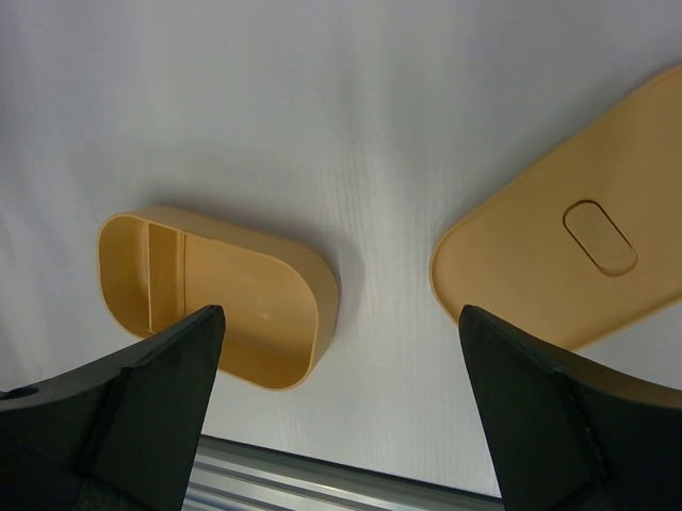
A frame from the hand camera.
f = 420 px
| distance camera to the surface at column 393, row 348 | 30 cm |
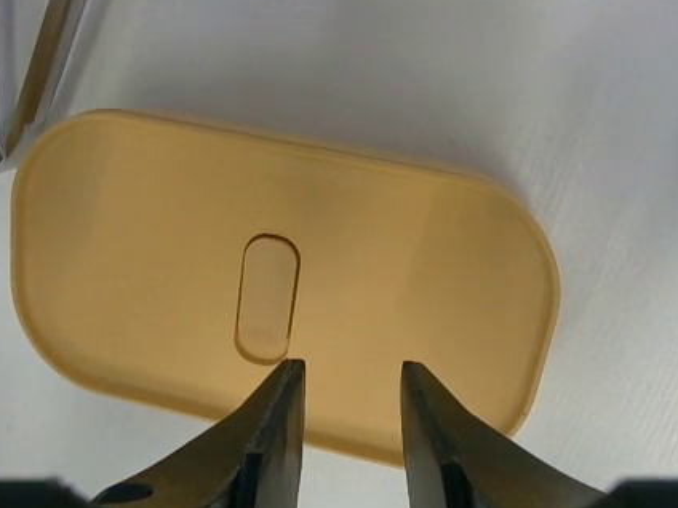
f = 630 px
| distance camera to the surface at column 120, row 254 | 22 cm |
